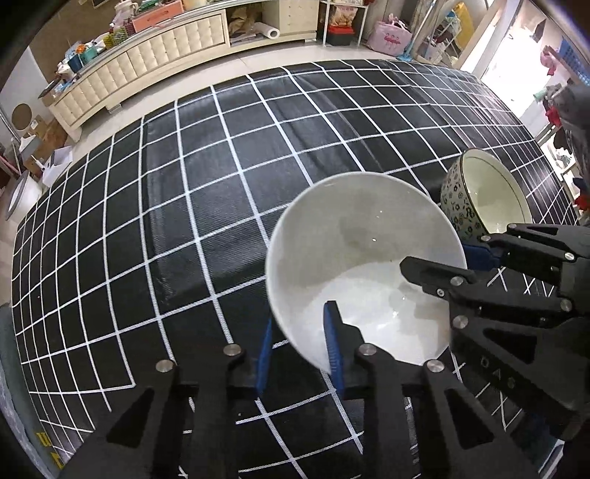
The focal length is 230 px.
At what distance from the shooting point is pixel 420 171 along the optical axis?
19.2 cm

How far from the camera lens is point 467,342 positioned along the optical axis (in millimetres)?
61

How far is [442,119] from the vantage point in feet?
0.749

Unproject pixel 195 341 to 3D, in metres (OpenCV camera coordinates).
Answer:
(-0.073, 0.066, 0.138)

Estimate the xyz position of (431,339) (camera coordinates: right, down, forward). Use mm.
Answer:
(75, 52, 104)

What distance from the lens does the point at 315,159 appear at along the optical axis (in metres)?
0.189

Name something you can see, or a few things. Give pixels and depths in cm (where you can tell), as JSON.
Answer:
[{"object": "plain white bowl", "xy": [361, 258], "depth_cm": 15.5}, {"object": "long cream sideboard", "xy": [147, 62]}, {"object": "pink bag", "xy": [392, 33]}]

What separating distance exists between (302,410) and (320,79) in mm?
348

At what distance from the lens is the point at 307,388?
0.132 meters

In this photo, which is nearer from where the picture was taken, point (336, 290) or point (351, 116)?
point (336, 290)

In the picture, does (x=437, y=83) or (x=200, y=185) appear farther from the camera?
(x=437, y=83)

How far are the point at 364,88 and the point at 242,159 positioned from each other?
19.2 centimetres

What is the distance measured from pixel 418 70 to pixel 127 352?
56.7 cm

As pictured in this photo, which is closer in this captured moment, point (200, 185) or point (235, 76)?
point (200, 185)

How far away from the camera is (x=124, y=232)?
0.160m

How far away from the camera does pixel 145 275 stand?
15.0 centimetres

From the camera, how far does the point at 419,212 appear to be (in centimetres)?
12.4

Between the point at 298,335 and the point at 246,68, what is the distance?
4.293 ft
